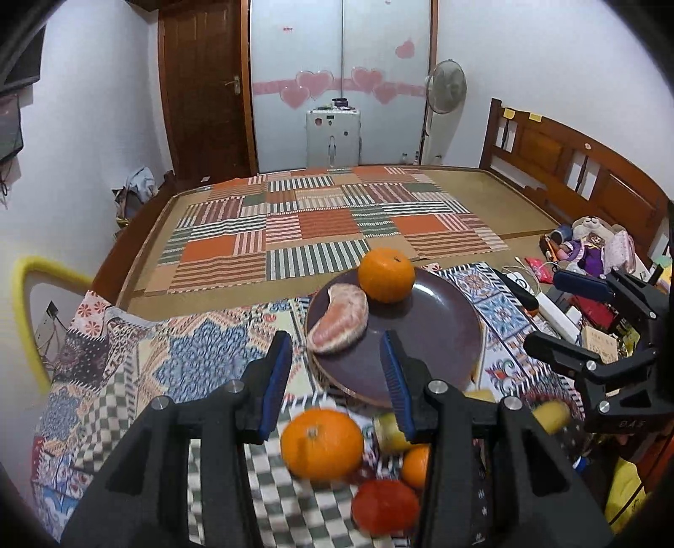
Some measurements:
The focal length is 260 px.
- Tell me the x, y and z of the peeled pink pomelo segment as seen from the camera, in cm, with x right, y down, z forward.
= (0.5, 5.1, 25.6)
